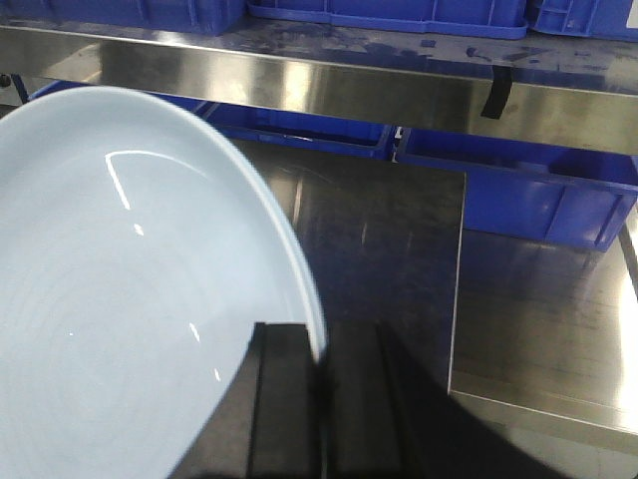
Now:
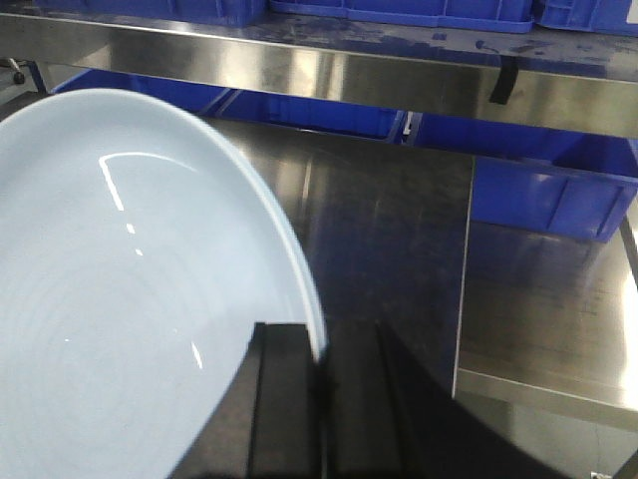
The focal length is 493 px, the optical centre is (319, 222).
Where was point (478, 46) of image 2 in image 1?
[470, 54]
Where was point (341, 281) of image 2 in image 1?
hidden
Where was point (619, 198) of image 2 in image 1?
[618, 206]
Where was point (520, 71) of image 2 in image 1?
[514, 83]
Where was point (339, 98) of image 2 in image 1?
[322, 112]
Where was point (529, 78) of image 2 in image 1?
[524, 91]
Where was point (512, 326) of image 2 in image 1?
[509, 342]
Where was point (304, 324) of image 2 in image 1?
on the gripper
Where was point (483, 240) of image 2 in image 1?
[478, 251]
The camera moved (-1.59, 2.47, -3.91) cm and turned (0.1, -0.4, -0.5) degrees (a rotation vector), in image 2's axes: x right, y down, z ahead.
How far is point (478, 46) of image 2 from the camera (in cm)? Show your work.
Same point in image 1: (470, 54)
Lens distortion: small
Corrected for the turn = (470, 54) rotated by (-0.1, 0.4, 0.5) degrees = (475, 56)
Shift in y = 56 - 46 = 10 px
Pixels from centre = 56 - 222 = -166 px
Depth = (focal length · move down - pixels from centre · move ahead) / shift = (493 · 2.47 - (-166) · (-3.91)) / 10 = (1217.71 - 649.06) / 10 = 568.65 / 10 = 56.9 cm
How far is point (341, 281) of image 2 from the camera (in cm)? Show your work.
Same point in image 1: hidden, so can't triangulate
Depth by eye ≈ 40.2 cm
